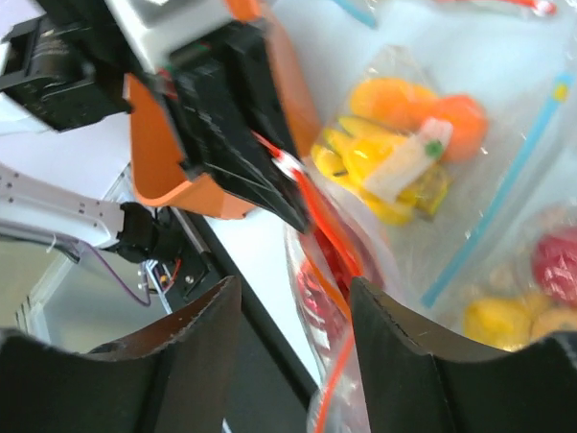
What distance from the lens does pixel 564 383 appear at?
3.4 centimetres

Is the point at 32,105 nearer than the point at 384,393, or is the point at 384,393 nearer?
the point at 384,393

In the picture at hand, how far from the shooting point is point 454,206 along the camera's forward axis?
44.2 centimetres

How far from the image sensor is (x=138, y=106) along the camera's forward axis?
61.1 centimetres

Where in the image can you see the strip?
[328, 389]

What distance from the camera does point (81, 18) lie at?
0.244 m

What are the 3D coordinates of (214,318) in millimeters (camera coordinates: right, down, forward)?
(-20, 28, 102)

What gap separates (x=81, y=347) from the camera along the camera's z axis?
816mm

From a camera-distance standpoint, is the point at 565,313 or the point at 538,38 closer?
the point at 565,313

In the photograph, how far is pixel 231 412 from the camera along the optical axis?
54.8 cm

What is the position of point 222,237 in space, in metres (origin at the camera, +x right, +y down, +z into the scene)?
(-0.111, 0.039, 0.664)

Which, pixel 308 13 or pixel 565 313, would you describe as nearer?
pixel 565 313

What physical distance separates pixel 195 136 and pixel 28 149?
2.240 feet

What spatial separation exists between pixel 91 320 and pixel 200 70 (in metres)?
0.785

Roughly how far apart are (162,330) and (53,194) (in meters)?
0.502

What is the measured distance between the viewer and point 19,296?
41.04 inches

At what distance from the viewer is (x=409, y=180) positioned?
0.402 metres

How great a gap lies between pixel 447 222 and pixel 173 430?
421mm
